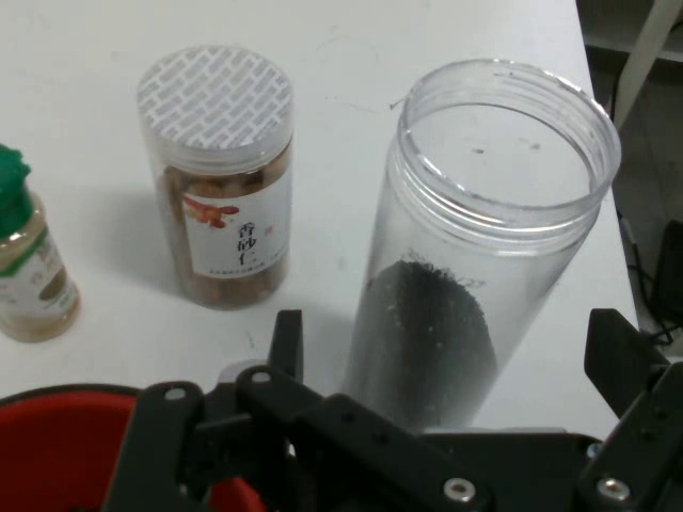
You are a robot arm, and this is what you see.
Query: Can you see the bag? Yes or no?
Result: No
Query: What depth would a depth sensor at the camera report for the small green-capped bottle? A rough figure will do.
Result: ~283 millimeters
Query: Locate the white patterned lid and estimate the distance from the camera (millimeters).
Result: 217,101, 266 millimeters
